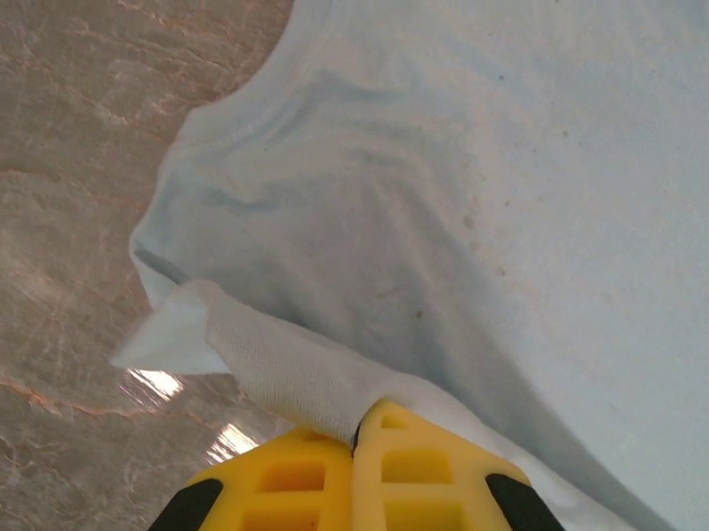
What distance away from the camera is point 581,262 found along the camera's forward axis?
0.261 m

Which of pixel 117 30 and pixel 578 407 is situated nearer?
pixel 117 30

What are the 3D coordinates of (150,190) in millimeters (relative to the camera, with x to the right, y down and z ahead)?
(-116, -44, 252)

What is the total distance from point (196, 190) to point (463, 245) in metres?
0.160

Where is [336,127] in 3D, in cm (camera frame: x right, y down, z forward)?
(-0.7, -8.1, 25.3)

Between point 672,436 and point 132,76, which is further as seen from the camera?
point 672,436

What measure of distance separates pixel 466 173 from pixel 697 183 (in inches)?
5.53

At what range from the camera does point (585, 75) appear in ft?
0.835

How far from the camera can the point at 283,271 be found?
0.257 meters

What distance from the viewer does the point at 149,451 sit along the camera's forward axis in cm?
26.2

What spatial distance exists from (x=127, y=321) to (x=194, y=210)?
0.077m

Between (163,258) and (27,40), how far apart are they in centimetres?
14.5

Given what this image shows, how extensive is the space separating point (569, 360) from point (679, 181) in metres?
0.126

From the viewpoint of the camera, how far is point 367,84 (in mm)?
252

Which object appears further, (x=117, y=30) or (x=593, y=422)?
(x=593, y=422)

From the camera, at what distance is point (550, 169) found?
10.13 inches

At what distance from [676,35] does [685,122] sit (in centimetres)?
5.0

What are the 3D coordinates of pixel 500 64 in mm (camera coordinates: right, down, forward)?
(88, -118, 253)

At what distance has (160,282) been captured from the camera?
0.247 metres

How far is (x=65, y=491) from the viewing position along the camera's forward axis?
0.262 m

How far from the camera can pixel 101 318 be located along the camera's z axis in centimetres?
25.6
